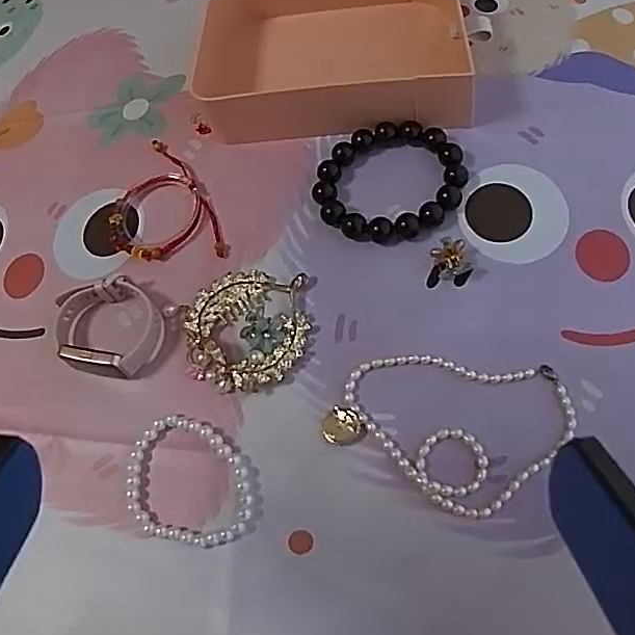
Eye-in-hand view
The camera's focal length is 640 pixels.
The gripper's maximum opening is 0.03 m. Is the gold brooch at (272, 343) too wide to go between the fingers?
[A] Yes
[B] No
A
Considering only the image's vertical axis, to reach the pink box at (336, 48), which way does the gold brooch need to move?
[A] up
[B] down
A
